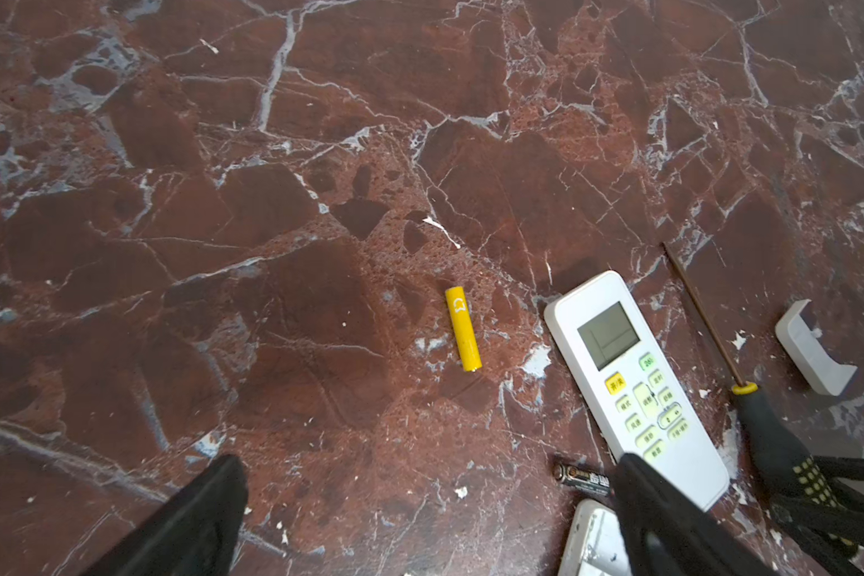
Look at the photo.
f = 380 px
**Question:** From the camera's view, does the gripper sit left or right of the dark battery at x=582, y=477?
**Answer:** left

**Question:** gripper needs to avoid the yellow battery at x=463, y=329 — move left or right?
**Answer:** left

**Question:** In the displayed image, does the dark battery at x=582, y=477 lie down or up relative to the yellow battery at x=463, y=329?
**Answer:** down

